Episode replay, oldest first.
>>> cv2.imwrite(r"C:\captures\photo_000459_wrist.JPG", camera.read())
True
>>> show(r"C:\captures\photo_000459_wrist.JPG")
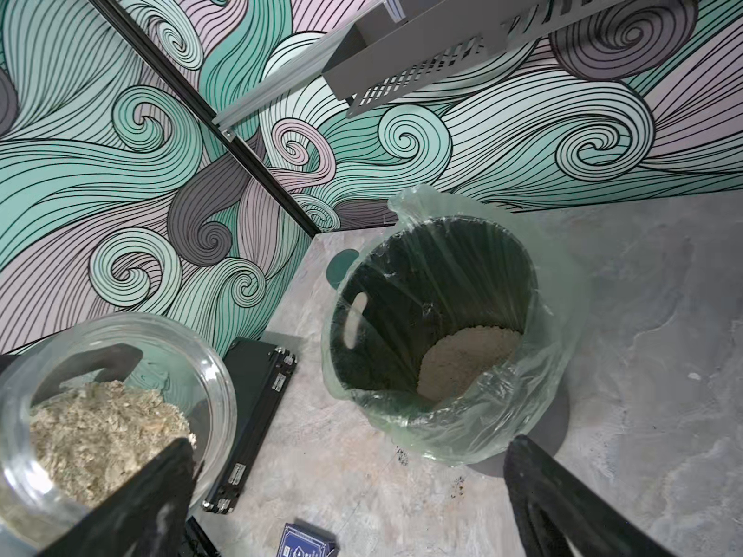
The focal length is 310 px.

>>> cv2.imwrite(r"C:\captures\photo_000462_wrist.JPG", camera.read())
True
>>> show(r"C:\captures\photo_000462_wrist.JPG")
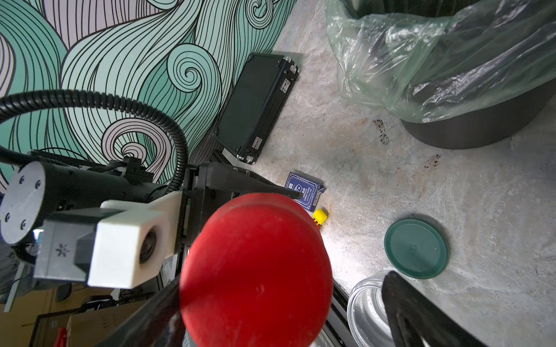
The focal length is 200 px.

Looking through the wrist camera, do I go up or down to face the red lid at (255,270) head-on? up
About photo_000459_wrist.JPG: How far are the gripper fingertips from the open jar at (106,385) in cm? 13.3 cm
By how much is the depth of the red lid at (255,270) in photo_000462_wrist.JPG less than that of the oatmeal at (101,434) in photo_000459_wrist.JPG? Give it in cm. 6.7 cm
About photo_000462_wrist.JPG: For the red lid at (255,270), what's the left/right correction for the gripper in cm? 1.1 cm to the left
